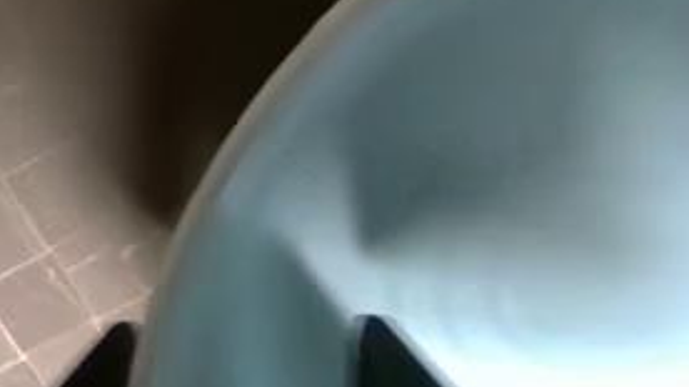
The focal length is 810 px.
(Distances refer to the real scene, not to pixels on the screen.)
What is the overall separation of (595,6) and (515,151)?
0.02 m

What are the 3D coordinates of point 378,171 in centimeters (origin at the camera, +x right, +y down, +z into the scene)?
(0.4, -0.3, 10.3)

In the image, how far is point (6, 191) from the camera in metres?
0.11

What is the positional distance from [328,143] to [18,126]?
0.04 m

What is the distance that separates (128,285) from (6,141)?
0.090ft

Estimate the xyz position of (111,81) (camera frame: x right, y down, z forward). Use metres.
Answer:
(-0.032, -0.015, 0.107)

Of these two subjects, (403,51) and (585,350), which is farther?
(585,350)

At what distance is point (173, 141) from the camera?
0.364 ft

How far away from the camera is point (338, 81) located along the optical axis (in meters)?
0.10

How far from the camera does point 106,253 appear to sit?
0.378 feet

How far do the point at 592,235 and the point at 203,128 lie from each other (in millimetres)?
54

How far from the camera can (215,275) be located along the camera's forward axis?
0.307ft

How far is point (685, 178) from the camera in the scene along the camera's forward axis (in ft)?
0.37

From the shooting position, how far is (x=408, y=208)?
10.6 cm

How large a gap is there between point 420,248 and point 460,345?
15 millimetres

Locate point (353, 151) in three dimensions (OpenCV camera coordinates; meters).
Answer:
(0.001, -0.005, 0.100)

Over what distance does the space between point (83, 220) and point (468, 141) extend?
54mm

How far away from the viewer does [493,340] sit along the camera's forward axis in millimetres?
115

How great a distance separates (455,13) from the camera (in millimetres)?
97
